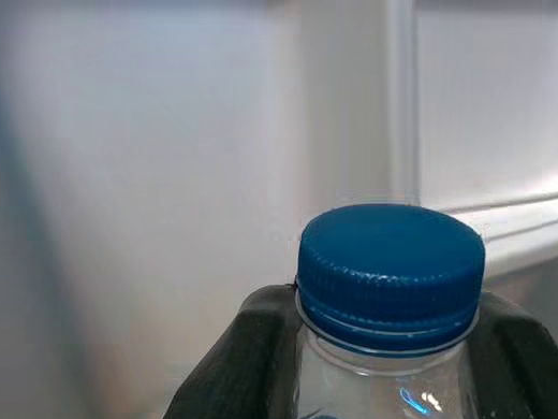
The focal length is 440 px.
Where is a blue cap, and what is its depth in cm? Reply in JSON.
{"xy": [392, 273], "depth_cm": 6.1}
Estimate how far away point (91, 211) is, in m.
0.164
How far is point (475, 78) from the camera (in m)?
0.225
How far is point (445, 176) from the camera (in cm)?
22.7
